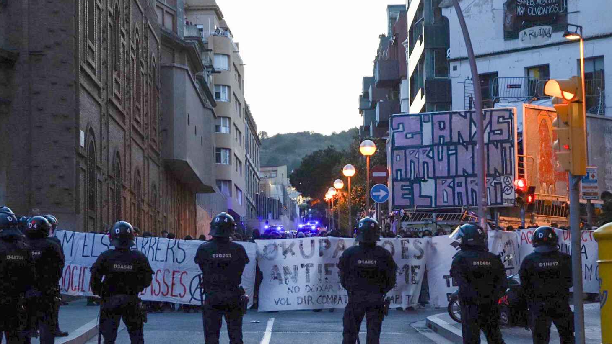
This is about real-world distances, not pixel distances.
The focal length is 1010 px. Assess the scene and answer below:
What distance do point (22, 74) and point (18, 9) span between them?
1748 millimetres

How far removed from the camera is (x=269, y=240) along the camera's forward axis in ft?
75.5

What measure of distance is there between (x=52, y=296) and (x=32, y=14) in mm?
16660

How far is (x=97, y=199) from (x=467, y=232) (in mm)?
22152

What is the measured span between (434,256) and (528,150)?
14.9m

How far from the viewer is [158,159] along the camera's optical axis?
4799 centimetres

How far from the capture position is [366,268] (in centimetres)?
1132

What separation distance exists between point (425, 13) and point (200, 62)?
15697mm

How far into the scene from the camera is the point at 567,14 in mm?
46275

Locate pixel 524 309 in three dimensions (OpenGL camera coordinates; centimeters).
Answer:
(247, -156, -1148)

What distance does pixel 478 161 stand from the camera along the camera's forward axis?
2176cm

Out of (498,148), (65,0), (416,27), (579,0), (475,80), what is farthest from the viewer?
(416,27)

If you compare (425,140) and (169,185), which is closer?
(425,140)

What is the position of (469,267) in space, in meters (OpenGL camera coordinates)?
(1.78, -1.04, -11.05)

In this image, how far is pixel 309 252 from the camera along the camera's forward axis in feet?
74.5

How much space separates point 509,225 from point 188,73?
26858mm

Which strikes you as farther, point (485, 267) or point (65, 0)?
point (65, 0)

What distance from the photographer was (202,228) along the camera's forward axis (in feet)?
222

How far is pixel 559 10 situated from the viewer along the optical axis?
4640 cm

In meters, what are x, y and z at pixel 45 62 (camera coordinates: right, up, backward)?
(-7.00, 2.96, -27.22)

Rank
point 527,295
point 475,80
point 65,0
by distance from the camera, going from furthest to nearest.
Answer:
point 65,0 → point 475,80 → point 527,295

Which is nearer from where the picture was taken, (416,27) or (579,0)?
(579,0)

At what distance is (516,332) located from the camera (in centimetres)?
1629
